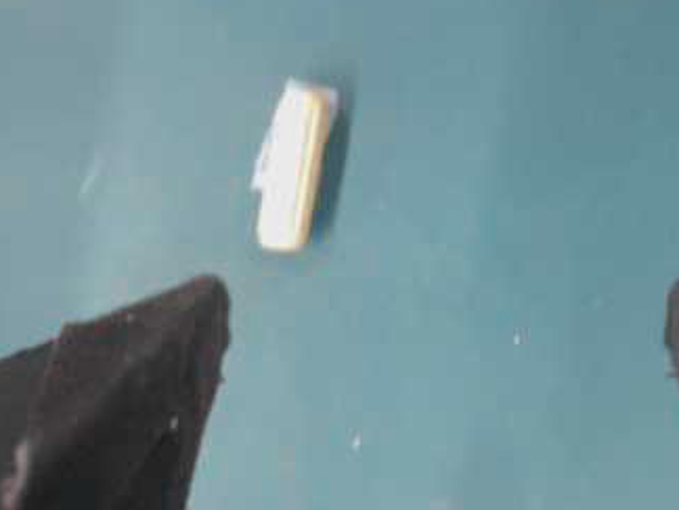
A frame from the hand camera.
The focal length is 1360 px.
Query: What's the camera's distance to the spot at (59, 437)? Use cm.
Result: 9.5
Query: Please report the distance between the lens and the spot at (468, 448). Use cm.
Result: 21.5
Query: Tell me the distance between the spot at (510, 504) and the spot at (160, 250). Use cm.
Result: 6.8
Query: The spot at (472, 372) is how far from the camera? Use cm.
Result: 21.4
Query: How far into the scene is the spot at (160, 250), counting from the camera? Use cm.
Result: 21.6
